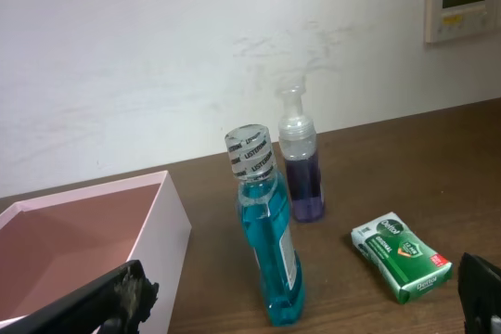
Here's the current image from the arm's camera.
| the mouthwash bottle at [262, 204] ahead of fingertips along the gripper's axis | 110 mm. |
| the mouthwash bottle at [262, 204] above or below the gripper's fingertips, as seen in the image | Above. |
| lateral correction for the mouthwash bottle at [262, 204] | Left. |
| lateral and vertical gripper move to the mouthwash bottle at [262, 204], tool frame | 20 mm left, 42 mm down. |
